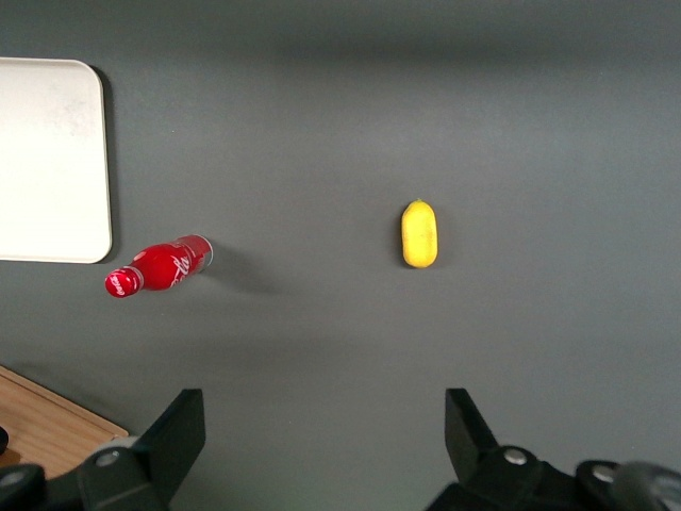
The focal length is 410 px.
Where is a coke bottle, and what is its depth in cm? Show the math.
Location: (164, 265)
Edge pixels: (152, 246), (164, 289)
Size in pixels = sqrt((164 - 152)^2 + (289 - 246)^2) = 45 px
Physical size ≈ 5.2 cm
Depth = focal length * physical size / size in pixels = 410 * 5.2 / 45 = 47.4 cm
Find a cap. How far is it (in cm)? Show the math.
Location: (123, 281)
Edge pixels: (118, 270), (130, 294)
Size in pixels = sqrt((130 - 118)^2 + (294 - 270)^2) = 27 px
Physical size ≈ 2.7 cm
Depth = focal length * physical size / size in pixels = 410 * 2.7 / 27 = 41.0 cm
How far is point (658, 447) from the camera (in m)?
0.616
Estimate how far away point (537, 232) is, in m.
0.564
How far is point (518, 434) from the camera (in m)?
0.614
